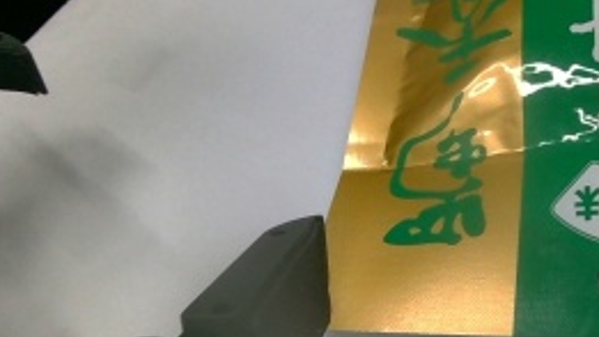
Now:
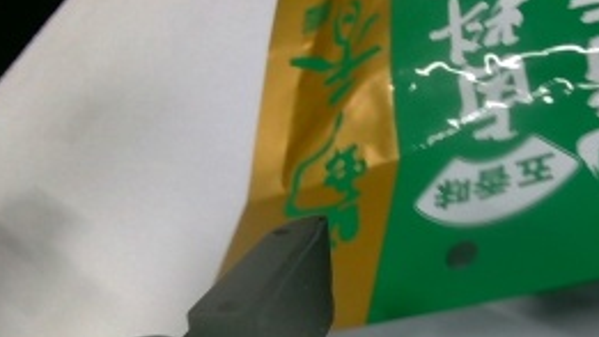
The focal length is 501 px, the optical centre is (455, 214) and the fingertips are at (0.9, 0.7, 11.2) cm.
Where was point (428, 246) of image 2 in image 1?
[571, 259]
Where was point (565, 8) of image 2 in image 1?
out of view
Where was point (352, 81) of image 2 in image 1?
[473, 62]
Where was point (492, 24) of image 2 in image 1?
out of view
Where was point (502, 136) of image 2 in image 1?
out of view
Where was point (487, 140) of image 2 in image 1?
out of view
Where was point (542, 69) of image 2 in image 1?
out of view
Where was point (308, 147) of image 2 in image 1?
[419, 124]
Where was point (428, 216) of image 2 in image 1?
[567, 224]
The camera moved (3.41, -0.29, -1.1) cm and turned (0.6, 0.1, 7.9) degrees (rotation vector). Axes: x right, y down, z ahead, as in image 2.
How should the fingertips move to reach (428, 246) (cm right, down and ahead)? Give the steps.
Same point in image 1: (571, 259)
Lens distortion: small
Corrected for the turn = (571, 259) rotated by (-0.6, -0.1, -7.9) degrees = (576, 248)
Shift in x = 576 - 428 = 148 px
Pixels from centre = 576 - 455 = 121 px
Depth = (focal length * move right - pixels from centre * move ahead) / shift = (501 * 3.41 - 121 * (-1.1)) / 148 = (1708.41 - (-133.1)) / 148 = 1841.51 / 148 = 12.4 cm
Right of the camera = (x - centre x) * depth / focal length = (428 - 455) * 12.4 / 501 = -0.7 cm
Down from the camera = (y - centre y) * depth / focal length = (246 - 214) * 12.4 / 501 = 0.8 cm
From the fingertips = (right, down, depth) - fingertips = (-0.7, 0.8, 12.4) - (0.9, 0.7, 11.2) = (-1.6, 0.1, 1.2) cm
Would closing now pinch that exact spot? maybe
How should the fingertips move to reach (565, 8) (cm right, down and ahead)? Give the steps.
Same point in image 1: out of view, so can't triangulate
Depth: about 13.7 cm
Right of the camera = (x - centre x) * depth / focal length = (565 - 455) * 13.7 / 501 = 3.0 cm
Down from the camera = (y - centre y) * depth / focal length = (8 - 214) * 13.7 / 501 = -5.6 cm
From the fingertips = (right, down, depth) - fingertips = (3.0, -5.6, 13.7) - (0.9, 0.7, 11.2) = (2.1, -6.3, 2.5) cm
Would closing now pinch that exact spot? no
